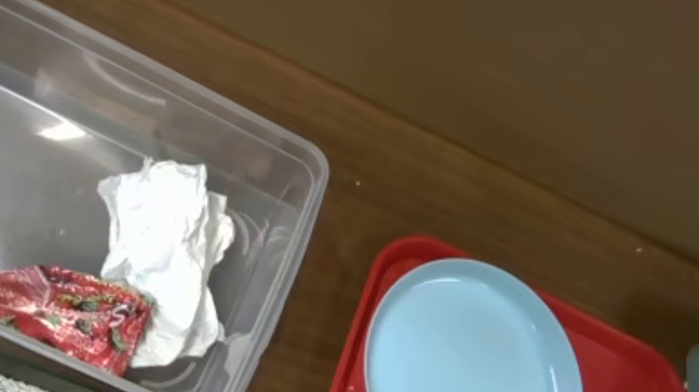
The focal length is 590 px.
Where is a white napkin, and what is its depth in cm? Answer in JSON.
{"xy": [164, 249], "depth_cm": 39.0}
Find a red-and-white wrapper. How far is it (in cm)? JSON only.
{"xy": [48, 307], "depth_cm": 37.8}
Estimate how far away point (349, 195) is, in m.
0.496
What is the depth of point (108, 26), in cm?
49.4
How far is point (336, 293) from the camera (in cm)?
46.1
